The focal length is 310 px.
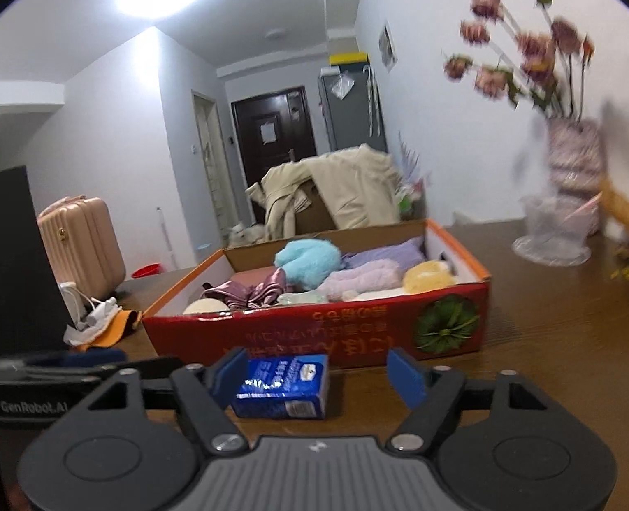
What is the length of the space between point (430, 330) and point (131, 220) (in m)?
3.154

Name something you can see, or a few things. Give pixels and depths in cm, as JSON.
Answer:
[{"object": "red box", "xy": [318, 333], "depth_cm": 24.4}, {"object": "blue pack", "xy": [283, 385], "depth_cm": 21.4}]

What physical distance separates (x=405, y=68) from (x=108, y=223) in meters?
1.877

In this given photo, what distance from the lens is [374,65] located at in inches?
96.40

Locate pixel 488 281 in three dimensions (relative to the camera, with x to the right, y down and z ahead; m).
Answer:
(0.139, 0.018, 0.217)

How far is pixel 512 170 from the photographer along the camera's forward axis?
818mm

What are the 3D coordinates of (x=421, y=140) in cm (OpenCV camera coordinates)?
(66.8, -73.5, 176.0)

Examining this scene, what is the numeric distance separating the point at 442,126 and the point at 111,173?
2.940 m

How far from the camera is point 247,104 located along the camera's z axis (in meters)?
4.321

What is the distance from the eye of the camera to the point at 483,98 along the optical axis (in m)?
0.872

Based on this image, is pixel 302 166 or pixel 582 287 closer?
pixel 582 287

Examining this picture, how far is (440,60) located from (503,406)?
5.009ft

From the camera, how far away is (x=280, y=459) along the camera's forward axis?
46 mm

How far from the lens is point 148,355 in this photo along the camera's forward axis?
0.334 meters

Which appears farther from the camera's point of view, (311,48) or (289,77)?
(289,77)

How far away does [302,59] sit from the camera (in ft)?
12.871

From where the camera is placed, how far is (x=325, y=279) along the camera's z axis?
0.362 metres

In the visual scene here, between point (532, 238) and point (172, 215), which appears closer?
point (532, 238)
